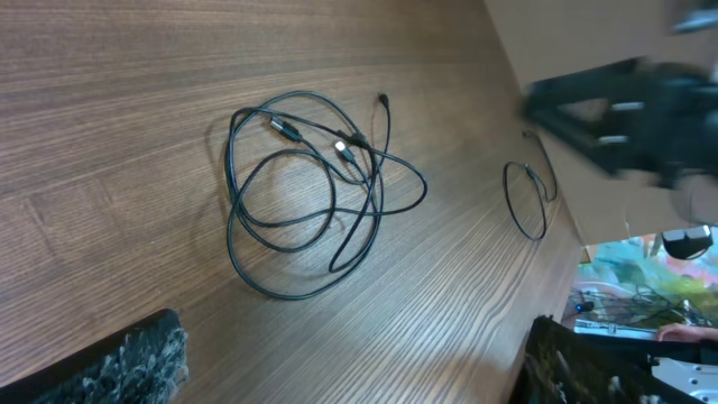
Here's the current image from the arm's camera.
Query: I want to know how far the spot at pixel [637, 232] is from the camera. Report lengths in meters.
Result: ~0.862 meters.
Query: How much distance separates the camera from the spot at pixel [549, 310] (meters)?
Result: ~0.681 meters.
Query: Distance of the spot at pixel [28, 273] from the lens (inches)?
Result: ~7.9 inches.
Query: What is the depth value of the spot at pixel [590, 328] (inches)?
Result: ~68.0 inches.
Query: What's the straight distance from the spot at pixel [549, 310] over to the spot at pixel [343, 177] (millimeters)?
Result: ~527 millimeters.
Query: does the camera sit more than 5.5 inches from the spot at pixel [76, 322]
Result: Yes.
